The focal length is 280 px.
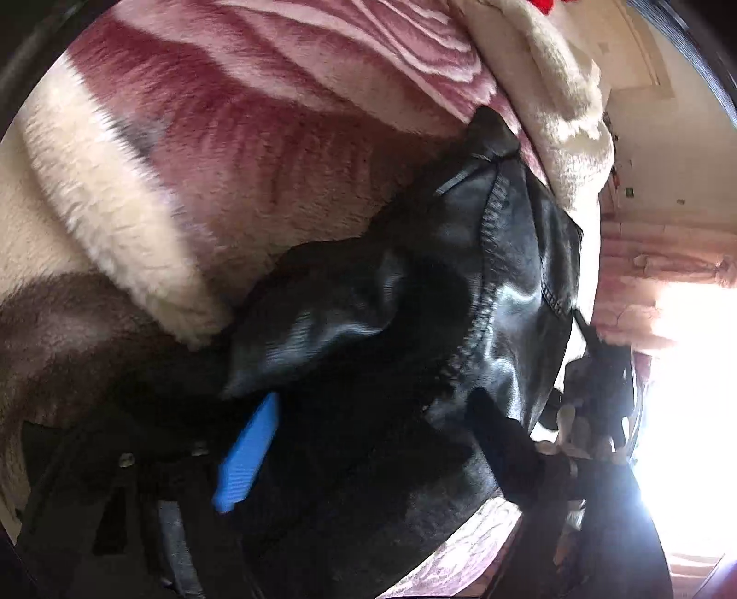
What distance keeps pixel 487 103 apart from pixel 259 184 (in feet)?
0.683

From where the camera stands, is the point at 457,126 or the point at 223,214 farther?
the point at 457,126

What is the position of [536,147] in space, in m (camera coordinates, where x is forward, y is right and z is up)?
(0.226, 0.179, 0.173)

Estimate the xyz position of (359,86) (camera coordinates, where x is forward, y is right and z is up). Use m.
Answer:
(0.107, -0.005, 0.110)

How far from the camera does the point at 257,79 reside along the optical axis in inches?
3.09

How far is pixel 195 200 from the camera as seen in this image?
8.0 cm

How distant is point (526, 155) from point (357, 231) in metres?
0.226

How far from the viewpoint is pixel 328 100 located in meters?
0.102

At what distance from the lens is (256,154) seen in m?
0.088

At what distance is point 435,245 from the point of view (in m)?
0.098

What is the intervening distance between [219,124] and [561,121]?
0.964 ft

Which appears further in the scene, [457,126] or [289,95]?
[457,126]

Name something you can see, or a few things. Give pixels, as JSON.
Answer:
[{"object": "folded cream fleece", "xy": [553, 92]}, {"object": "black leather garment", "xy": [415, 323]}, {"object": "bright window", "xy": [682, 369]}]

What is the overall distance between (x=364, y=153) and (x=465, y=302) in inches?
3.15

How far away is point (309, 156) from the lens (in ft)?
0.329

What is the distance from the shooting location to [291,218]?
102 millimetres

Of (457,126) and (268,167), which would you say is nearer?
(268,167)

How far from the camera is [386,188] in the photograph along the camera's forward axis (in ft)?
0.410
